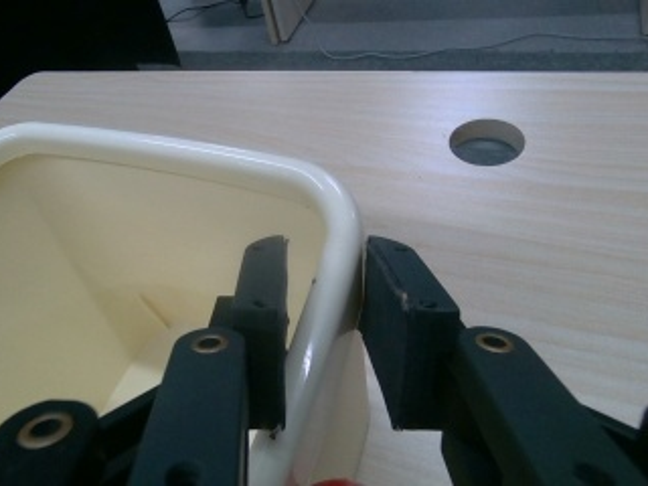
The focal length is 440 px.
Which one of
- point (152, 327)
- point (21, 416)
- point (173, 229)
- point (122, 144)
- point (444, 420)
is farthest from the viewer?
point (152, 327)

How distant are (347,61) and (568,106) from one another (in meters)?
1.318

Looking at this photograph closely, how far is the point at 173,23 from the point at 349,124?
6.536ft

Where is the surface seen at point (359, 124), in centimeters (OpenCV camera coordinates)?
(2.8, -9.5, 35.7)

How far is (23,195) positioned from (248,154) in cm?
11.3

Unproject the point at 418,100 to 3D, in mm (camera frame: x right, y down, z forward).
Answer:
(75, -115, 363)

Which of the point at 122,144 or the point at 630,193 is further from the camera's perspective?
the point at 630,193

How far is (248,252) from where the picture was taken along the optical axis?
0.298 ft

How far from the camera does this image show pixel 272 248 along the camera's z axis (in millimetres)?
93

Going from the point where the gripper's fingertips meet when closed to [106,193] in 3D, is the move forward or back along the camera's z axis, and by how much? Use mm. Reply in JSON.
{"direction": "forward", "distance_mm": 60}

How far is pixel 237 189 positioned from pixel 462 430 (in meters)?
0.097

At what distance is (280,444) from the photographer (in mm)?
74

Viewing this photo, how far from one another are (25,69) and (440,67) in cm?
127.9

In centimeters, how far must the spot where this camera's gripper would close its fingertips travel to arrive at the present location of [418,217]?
19.1

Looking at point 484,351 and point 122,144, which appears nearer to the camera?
point 484,351

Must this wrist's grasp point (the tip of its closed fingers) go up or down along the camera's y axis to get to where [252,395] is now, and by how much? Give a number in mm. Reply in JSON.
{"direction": "down", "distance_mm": 19}

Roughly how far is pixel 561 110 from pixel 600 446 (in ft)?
1.085

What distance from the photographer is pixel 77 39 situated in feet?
4.393

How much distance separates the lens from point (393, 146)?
0.335 metres

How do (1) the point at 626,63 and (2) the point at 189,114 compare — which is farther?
(1) the point at 626,63

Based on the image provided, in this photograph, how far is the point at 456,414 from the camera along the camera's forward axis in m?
0.074

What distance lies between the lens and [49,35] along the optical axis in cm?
128.1

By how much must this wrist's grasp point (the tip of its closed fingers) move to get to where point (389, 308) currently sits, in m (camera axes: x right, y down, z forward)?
(0.013, 0.005, -0.031)

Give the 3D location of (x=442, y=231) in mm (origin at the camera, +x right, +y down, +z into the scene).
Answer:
(73, -7, 282)

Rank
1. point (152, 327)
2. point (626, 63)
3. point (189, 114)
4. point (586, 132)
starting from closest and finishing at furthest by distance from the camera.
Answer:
point (152, 327) < point (586, 132) < point (189, 114) < point (626, 63)

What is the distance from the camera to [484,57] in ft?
4.712

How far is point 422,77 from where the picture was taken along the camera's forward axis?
380 mm
